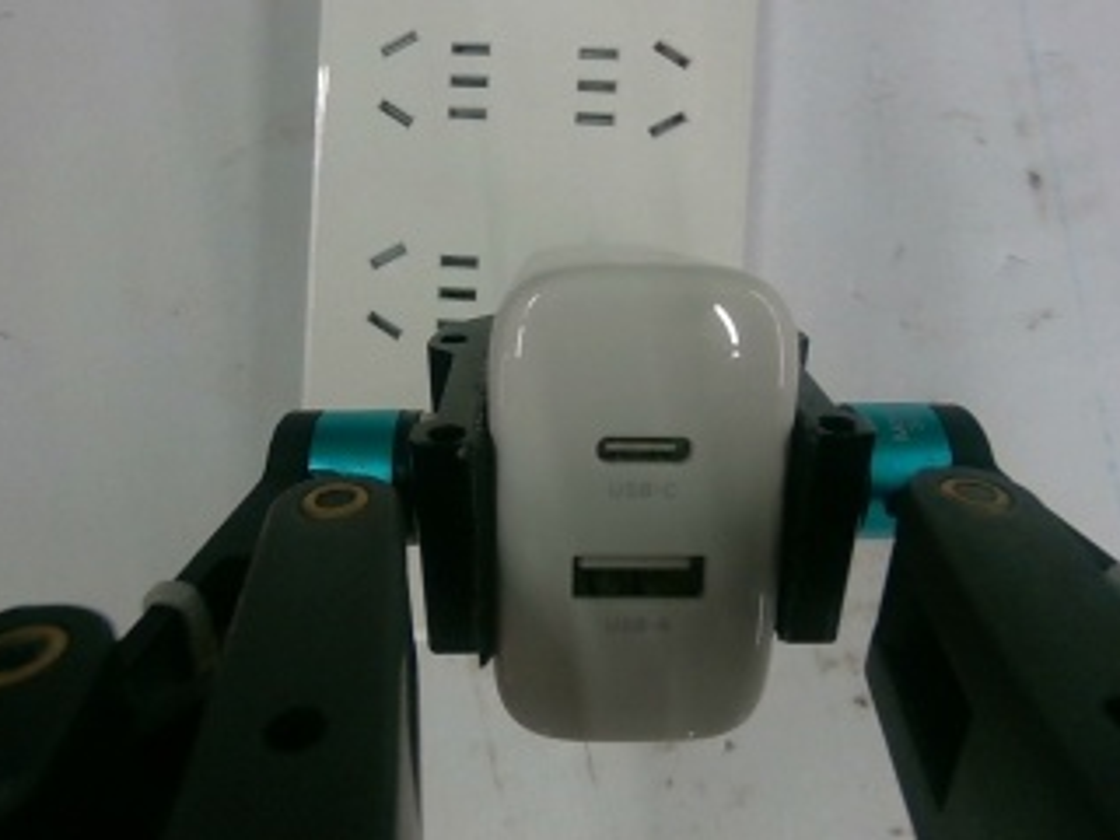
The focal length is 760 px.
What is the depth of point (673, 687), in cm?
9.4
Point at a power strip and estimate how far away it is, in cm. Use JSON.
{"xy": [537, 166], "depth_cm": 15.0}
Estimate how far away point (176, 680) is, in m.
0.07
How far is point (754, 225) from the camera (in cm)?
17.8
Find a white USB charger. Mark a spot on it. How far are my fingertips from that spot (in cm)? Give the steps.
Where the fingertips would meet: pixel (608, 463), depth ≈ 11.2 cm
White USB charger: pixel (635, 502), depth ≈ 8.9 cm
Forward = object depth − fingertip depth = 8.9 − 11.2 = -2.3 cm
Right of the fingertips ≈ 0.1 cm
Down from the fingertips ≈ 0.3 cm
Straight-line distance = √(forward² + right² + down²) = √((-2.3)² + 0.1² + 0.3²) = 2.3 cm
